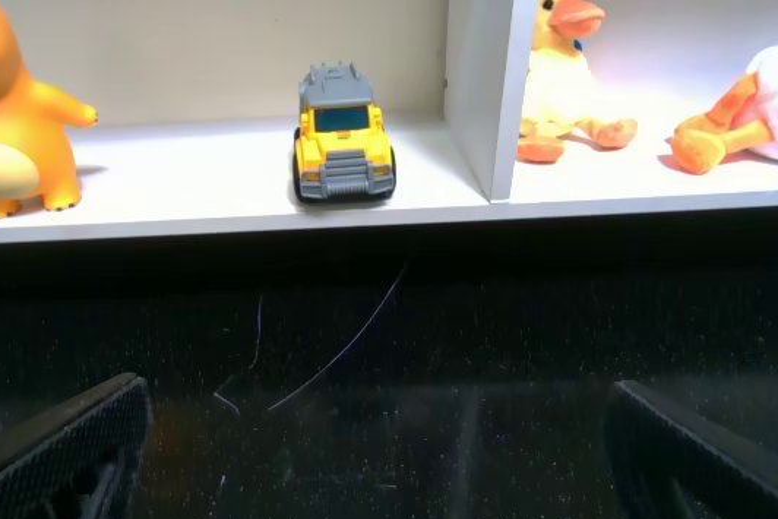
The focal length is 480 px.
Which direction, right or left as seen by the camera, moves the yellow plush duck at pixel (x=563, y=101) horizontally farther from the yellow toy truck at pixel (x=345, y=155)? right
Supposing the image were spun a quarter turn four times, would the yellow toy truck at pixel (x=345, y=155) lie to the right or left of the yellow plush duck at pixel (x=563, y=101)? left
